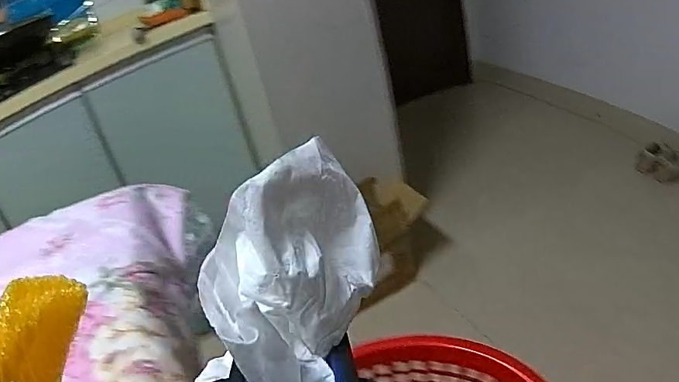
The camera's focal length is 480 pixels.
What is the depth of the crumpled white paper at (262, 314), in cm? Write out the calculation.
True span ≈ 3.4 cm
Edge pixels: (200, 301), (345, 332)
Span in pixels = sqrt((345 - 200)^2 + (332 - 301)^2) = 148 px
Distance = focal length * true span / span in pixels = 480 * 3.4 / 148 = 11.0 cm
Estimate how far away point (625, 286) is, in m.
1.029
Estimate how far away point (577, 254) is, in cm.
117.2
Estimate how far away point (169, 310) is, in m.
0.418
